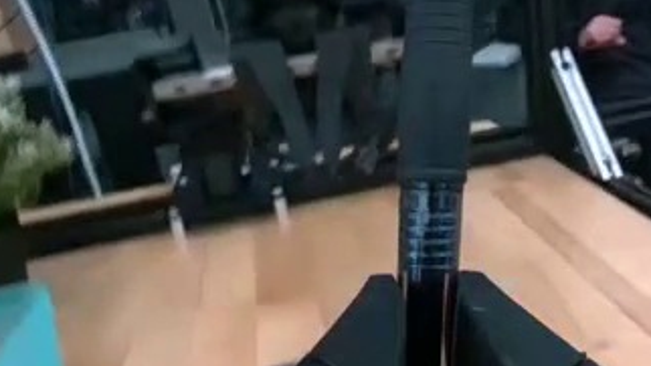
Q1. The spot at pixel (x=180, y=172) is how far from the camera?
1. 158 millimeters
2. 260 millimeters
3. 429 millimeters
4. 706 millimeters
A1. 4. 706 millimeters

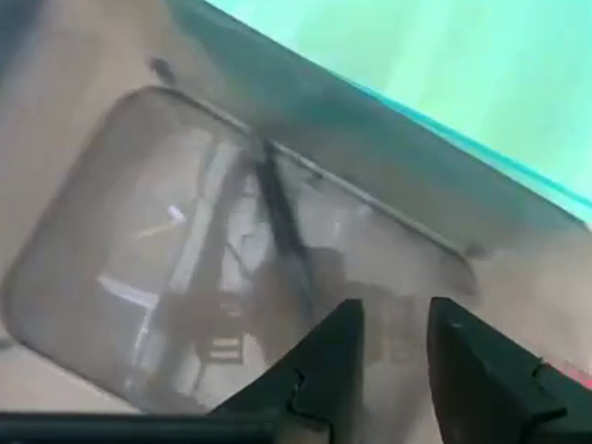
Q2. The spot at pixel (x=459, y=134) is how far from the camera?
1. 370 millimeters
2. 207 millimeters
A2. 2. 207 millimeters

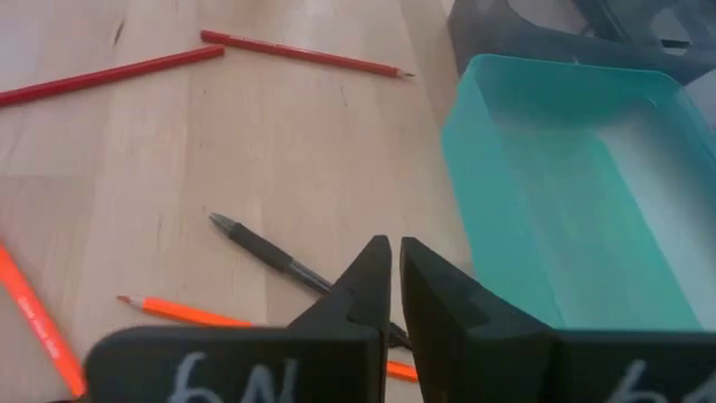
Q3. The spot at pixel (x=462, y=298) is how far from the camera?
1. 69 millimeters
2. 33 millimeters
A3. 1. 69 millimeters

